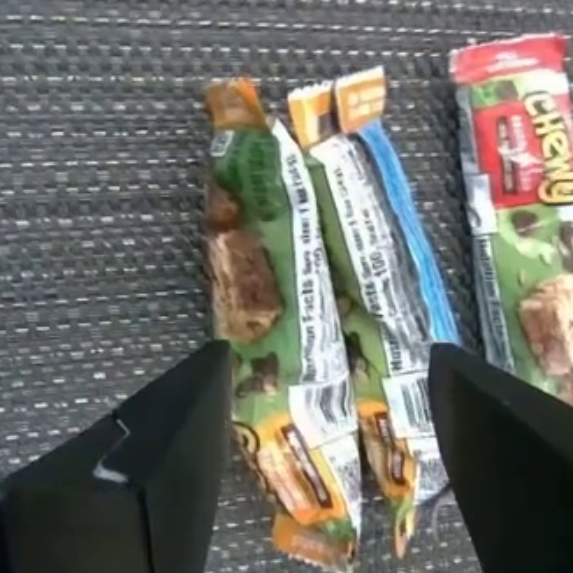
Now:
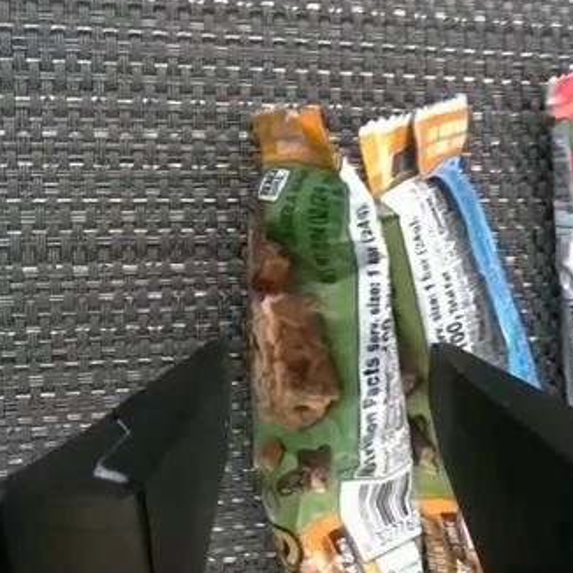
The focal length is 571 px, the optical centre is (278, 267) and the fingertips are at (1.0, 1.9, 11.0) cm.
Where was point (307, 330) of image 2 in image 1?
[254, 260]
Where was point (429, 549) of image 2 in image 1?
[366, 444]
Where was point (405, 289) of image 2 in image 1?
[332, 224]
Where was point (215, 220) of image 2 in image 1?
[177, 177]
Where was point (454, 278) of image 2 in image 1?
[372, 216]
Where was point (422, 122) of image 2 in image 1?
[343, 88]
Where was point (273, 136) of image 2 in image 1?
[221, 105]
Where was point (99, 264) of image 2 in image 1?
[80, 217]
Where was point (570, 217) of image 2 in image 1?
[473, 166]
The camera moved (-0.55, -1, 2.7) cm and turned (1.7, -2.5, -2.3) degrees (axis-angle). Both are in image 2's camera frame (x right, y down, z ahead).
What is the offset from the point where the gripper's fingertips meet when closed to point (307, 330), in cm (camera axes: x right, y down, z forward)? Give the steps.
Match in image 1: (254, 260)
Lens distortion: small
Without the rotation = (254, 260) rotated by (-1.7, 2.5, 2.3) degrees = (279, 276)
Disparity in y = 276 - 330 = -54 px
Pixels from centre = 276 - 267 = 9 px
Depth = (focal length * move down - pixels from centre * move ahead) / disparity = (571 * (-1) - 9 * 2.7) / (-54) = (-571 - 24.3) / (-54) = -595.3 / (-54) = 11.0 cm
Right of the camera = (x - centre x) * depth / focal length = (307 - 278) * 11.0 / 571 = 0.6 cm
Down from the camera = (y - centre y) * depth / focal length = (330 - 267) * 11.0 / 571 = 1.2 cm
From the fingertips = (right, down, depth) - fingertips = (0.6, 1.2, 11.0) - (1.0, 1.9, 11.0) = (-0.4, -0.7, 0.0) cm
Between the fingers? yes
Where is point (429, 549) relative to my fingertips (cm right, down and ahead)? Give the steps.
Match in image 1: (366, 444)
Lens distortion: small
Without the rotation = (366, 444) rotated by (-1.7, 2.5, 2.3) degrees = (385, 468)
Disparity in y = 468 - 549 = -81 px
Pixels from centre = 468 - 267 = 201 px
Depth = (focal length * move down - pixels from centre * move ahead) / disparity = (571 * (-1) - 201 * 2.7) / (-81) = (-571 - 542.7) / (-81) = -1113.7 / (-81) = 13.7 cm
Right of the camera = (x - centre x) * depth / focal length = (429 - 278) * 13.7 / 571 = 3.6 cm
Down from the camera = (y - centre y) * depth / focal length = (549 - 267) * 13.7 / 571 = 6.8 cm
From the fingertips = (right, down, depth) - fingertips = (3.6, 6.8, 13.7) - (1.0, 1.9, 11.0) = (2.6, 4.9, 2.7) cm
Between the fingers? no
